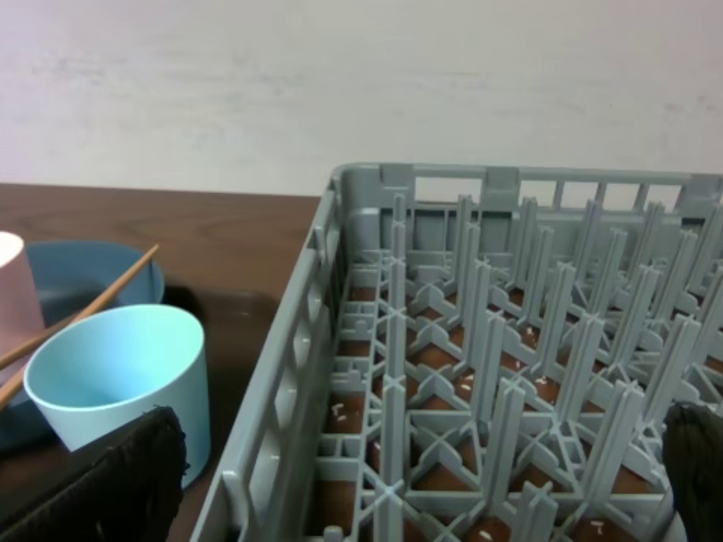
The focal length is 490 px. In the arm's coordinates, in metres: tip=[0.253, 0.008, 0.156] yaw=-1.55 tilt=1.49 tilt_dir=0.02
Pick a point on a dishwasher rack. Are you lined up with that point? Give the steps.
Dishwasher rack: at (568, 378)
Spot straight below the gripper: below the picture
Offset right in the picture ≈ 0.093 m
Offset up in the picture ≈ 0.157 m
Picture right, in the arm's axes = (cos(yaw), sin(yaw)) = (cos(-1.55), sin(-1.55)) = (0.021, -1.000)
Picture up, in the arm's axes = (-sin(yaw), cos(yaw)) = (1.000, 0.021)
Move = offset right × picture right + offset up × picture up = 0.093 × (0.021, -1.000) + 0.157 × (1.000, 0.021) = (0.159, -0.090) m
New position = tip + move = (0.253, 0.008) + (0.159, -0.090) = (0.412, -0.082) m
Distance to move = √(0.159² + (-0.090)²) = 0.183 m
Lined up (within 0.02 m)? 0.183 ≥ 0.02, so no
